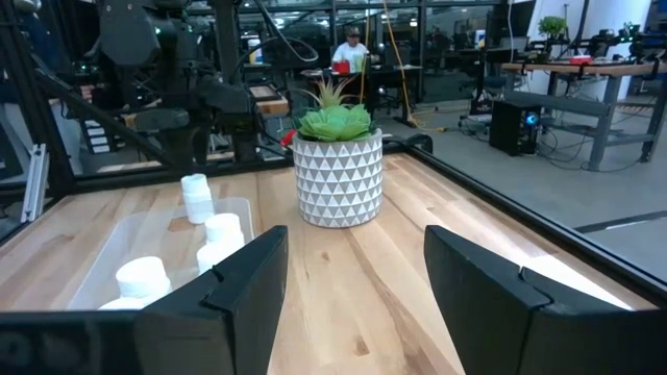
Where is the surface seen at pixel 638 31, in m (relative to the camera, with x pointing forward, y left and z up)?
(2.933, -2.681, 1.354)

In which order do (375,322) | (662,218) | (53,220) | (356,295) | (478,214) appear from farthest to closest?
(662,218) > (53,220) > (478,214) > (356,295) > (375,322)

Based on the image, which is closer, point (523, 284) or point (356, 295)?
point (523, 284)

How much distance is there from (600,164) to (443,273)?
12.015 feet

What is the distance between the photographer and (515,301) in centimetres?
6.3

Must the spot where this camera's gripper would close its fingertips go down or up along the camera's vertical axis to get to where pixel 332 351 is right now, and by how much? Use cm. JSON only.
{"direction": "down", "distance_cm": 12.2}

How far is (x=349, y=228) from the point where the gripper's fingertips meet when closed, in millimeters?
379

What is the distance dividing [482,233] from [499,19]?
3851 millimetres

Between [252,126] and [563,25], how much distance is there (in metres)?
3.598

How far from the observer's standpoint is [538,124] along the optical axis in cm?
307.9

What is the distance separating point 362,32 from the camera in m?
3.847

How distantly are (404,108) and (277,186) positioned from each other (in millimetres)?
4000

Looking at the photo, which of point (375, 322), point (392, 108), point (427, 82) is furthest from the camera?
point (392, 108)

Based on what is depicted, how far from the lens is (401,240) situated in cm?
44.8

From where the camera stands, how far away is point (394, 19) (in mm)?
3986

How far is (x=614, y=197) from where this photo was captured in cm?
232.8

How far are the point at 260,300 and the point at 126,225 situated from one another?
0.553m

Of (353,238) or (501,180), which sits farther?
(501,180)

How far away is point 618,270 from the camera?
35.2cm

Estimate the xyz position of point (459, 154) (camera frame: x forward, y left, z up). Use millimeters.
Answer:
(3372, -1274, 322)

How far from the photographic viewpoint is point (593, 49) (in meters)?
3.255

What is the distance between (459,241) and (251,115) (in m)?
0.658

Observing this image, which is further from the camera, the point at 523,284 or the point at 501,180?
the point at 501,180

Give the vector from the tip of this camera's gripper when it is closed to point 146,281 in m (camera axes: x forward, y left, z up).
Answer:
(0.156, 0.156, -0.056)

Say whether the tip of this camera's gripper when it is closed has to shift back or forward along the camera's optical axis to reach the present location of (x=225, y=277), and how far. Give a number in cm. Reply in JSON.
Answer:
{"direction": "back", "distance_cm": 4.0}

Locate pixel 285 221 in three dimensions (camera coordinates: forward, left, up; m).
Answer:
(0.518, 0.070, -0.052)

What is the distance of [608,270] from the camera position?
14.26 inches
